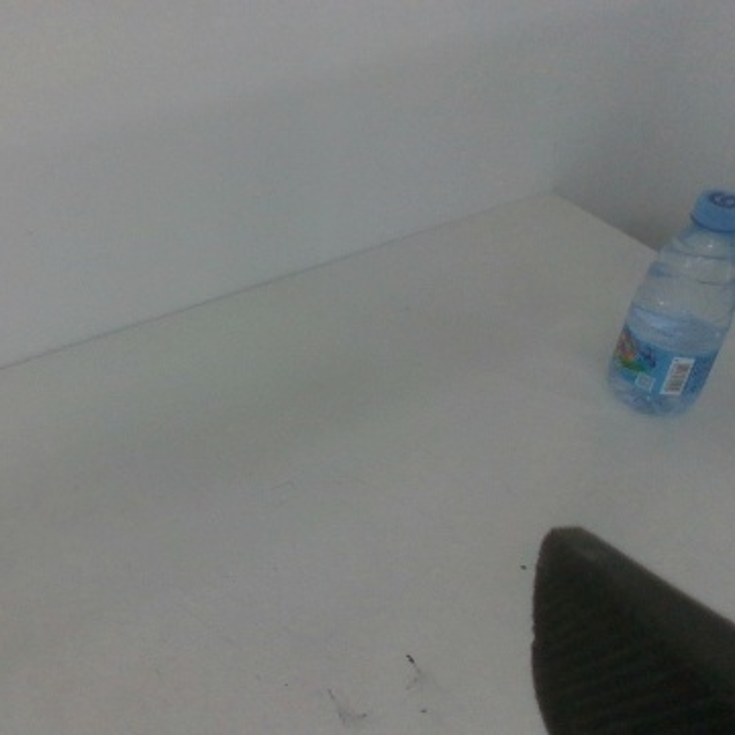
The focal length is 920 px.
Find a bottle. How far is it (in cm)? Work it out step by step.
Pixel: (687, 295)
Endpoints: (639, 411), (731, 193)
Apparent span = √((731 − 639)² + (411 − 193)²) = 237 px
True span ≈ 16.1 cm
Distance = focal length × true span ÷ apparent span = 920 × 16.1 ÷ 237 = 62.5 cm
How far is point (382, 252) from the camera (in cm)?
83.1
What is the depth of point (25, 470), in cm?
62.4
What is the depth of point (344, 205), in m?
0.787
